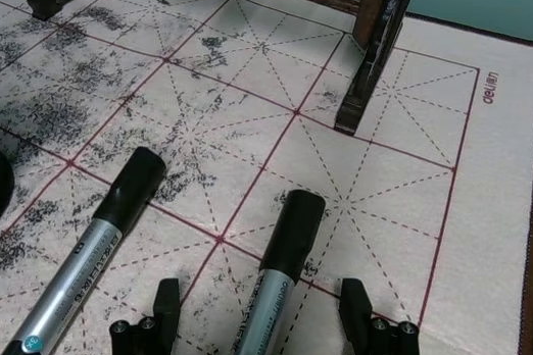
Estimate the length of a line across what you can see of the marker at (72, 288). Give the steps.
True size ≈ 1.7 cm
Opposite edges: (54, 276), (85, 297)
Size in pixels = √((85 - 54)² + (297 - 276)²) = 37 px
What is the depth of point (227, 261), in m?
0.200
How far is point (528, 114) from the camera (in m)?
0.257
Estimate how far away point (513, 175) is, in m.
0.229
